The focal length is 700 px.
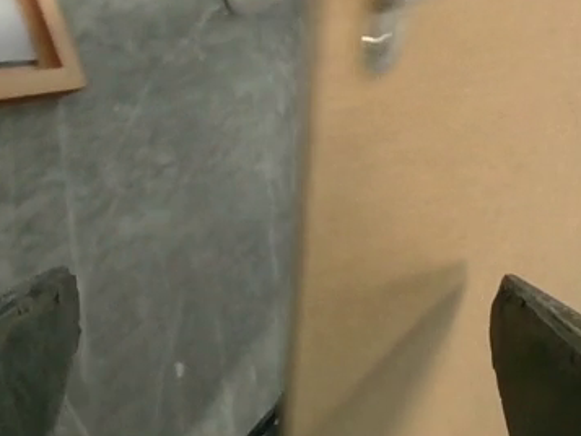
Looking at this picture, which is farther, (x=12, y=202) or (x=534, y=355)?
(x=12, y=202)

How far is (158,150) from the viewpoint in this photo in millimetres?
512

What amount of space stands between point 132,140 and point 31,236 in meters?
0.119

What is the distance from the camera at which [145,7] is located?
1.778 feet

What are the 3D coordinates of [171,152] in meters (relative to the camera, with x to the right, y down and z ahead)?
(-0.088, -0.049, 0.523)

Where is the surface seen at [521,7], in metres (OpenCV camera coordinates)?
(0.047, -0.043, 0.139)

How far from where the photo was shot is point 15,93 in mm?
391

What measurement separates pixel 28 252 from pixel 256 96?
308 millimetres

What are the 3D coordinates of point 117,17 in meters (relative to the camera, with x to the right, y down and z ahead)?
(-0.125, -0.147, 0.512)

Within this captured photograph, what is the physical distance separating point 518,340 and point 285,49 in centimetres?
63.1

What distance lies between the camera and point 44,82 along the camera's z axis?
40.9cm

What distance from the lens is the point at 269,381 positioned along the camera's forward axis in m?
0.555

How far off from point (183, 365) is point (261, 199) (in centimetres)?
18.3

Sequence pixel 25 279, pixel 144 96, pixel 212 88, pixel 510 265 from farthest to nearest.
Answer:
pixel 212 88 → pixel 144 96 → pixel 25 279 → pixel 510 265

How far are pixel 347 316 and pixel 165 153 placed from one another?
409 mm

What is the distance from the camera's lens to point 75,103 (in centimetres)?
45.4

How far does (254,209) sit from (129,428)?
0.232 metres

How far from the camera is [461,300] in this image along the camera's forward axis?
0.171 metres

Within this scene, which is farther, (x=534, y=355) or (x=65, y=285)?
(x=65, y=285)

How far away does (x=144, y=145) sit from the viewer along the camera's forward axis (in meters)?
0.499

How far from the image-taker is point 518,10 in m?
0.138

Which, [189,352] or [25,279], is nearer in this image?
[25,279]

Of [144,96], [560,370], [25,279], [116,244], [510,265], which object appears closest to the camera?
[560,370]
